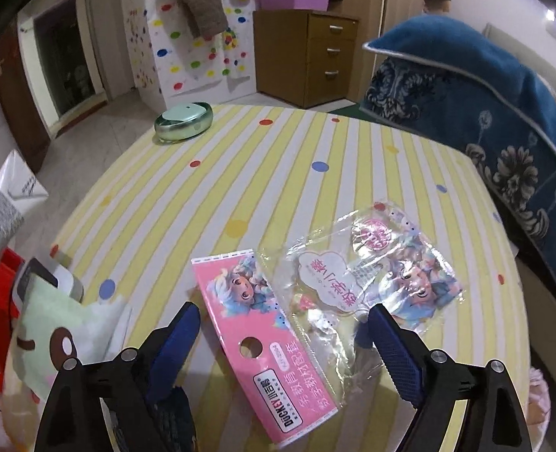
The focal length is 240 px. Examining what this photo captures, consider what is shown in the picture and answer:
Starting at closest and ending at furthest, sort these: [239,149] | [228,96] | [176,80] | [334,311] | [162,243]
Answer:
[334,311] < [162,243] < [239,149] < [176,80] < [228,96]

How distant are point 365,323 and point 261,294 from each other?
0.058 m

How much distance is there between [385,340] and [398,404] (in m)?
0.042

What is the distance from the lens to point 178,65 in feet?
3.115

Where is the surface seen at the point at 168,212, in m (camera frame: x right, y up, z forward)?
(-0.081, 0.011, 0.162)

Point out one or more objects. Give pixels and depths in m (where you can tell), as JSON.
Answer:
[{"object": "round green tin", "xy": [183, 120], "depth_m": 0.217}, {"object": "blue-covered bed", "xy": [490, 99]}, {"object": "clear printed plastic wrapper", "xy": [379, 271]}, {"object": "dark teal wrapper", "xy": [177, 423]}, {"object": "pink packaging card", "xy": [258, 328], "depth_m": 0.102}, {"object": "pale green tissue pack", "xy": [52, 328]}]

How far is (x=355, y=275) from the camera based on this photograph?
12.9 cm

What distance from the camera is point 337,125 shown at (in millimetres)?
245

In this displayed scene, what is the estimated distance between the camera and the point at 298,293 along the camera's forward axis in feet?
0.403

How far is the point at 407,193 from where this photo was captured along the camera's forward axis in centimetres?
17.5

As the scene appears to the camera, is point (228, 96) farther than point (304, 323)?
Yes

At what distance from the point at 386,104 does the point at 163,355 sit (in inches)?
19.33

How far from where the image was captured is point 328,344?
0.344ft

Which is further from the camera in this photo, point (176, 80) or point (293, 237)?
point (176, 80)

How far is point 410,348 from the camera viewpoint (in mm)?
68

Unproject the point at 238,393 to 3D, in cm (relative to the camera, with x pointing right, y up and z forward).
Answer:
(-1.9, -7.8, 8.9)

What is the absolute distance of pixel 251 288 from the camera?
0.111 m

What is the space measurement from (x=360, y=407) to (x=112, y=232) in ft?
0.664
